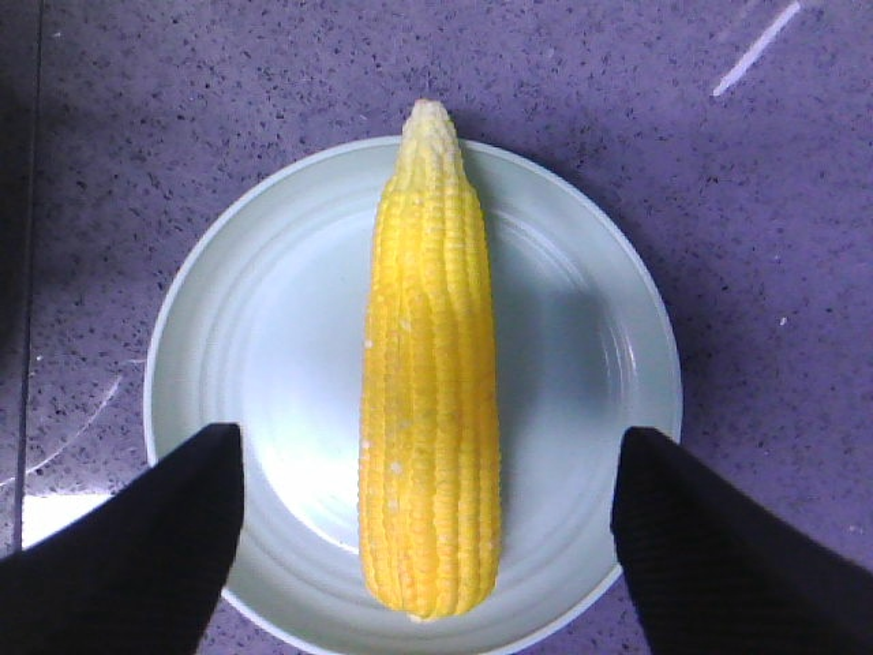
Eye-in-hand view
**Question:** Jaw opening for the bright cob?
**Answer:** approximately 5 cm

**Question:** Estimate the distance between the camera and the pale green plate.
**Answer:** approximately 27 cm

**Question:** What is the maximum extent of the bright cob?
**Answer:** approximately 18 cm

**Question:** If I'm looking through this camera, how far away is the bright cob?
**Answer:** approximately 23 cm

